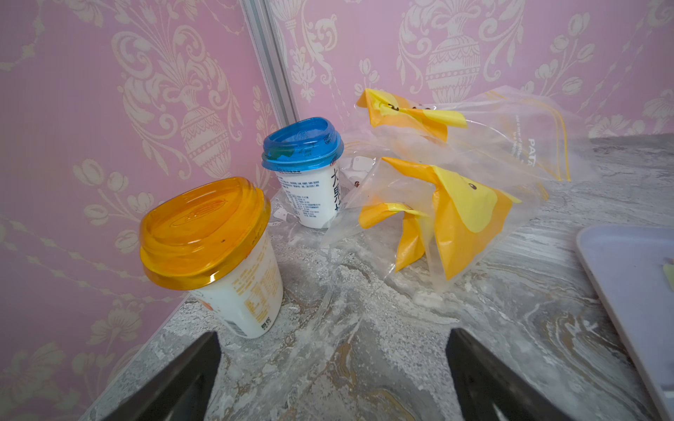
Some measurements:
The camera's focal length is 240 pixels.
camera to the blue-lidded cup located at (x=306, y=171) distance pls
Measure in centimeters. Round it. 25 centimeters from the camera.
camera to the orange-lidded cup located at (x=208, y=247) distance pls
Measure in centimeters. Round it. 15 centimeters from the camera.
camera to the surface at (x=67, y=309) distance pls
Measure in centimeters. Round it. 22 centimeters from the camera.
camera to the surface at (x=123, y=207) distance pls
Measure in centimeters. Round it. 26 centimeters from the camera.
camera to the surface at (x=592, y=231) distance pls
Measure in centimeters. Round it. 21 centimeters from the camera.
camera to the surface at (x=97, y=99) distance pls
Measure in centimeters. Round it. 24 centimeters from the camera.
